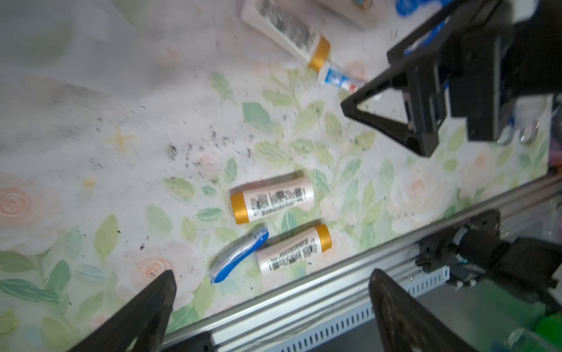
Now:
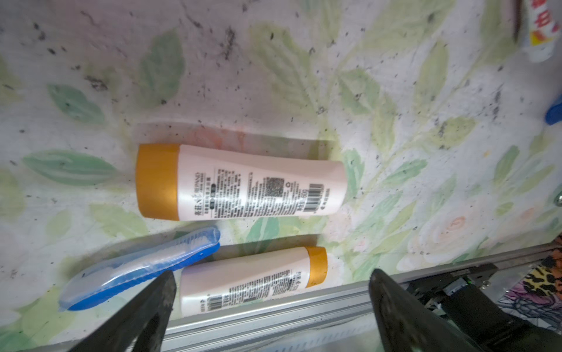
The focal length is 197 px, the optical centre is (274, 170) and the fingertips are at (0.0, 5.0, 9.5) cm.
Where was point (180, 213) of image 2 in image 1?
[249, 218]
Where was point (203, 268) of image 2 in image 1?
[264, 249]
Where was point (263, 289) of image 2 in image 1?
[297, 252]
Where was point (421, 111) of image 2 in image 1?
[338, 139]
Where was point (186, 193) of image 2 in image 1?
[249, 208]
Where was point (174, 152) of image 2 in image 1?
[242, 194]
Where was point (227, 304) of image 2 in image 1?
[281, 264]
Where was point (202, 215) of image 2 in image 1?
[257, 215]
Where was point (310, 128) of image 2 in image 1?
[289, 167]
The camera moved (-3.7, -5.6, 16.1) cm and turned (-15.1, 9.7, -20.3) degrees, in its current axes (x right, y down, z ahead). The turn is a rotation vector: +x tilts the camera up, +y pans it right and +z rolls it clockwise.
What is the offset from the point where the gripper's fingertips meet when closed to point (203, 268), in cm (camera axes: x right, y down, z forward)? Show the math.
In image 1: (264, 249)
Lens distortion: small
Without the rotation = (264, 249) rotated by (15.1, -9.7, 20.3) degrees = (215, 182)
Parallax in y = 182 - 268 = -86 px
Pixels from centre = 182 - 170 = 12 px
Depth = (focal length · move down - pixels from centre · move ahead) / parallax = (197 · (-5.6) - 12 · 16.1) / (-86) = (-1103.2 - 193.2) / (-86) = -1296.4 / (-86) = 15.1 cm
Right of the camera ≈ -5.4 cm
Down from the camera ≈ 7.0 cm
Offset = (right, down, depth) - fingertips = (-5.4, 7.0, 15.1) - (0.0, 5.0, 9.5) = (-5.4, 2.0, 5.6) cm
Between the fingers? no
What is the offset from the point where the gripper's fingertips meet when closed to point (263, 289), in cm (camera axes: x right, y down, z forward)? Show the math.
In image 1: (297, 252)
Lens distortion: small
Without the rotation = (297, 252) rotated by (15.1, -9.7, 20.3) degrees = (244, 194)
Parallax in y = 194 - 289 = -95 px
Pixels from centre = 194 - 170 = 24 px
Depth = (focal length · move down - pixels from centre · move ahead) / parallax = (197 · (-5.6) - 24 · 16.1) / (-95) = (-1103.2 - 386.4) / (-95) = -1489.6 / (-95) = 15.7 cm
Right of the camera ≈ -0.9 cm
Down from the camera ≈ 8.9 cm
Offset = (right, down, depth) - fingertips = (-0.9, 8.9, 15.7) - (0.0, 5.0, 9.5) = (-0.9, 3.9, 6.2) cm
Between the fingers? no
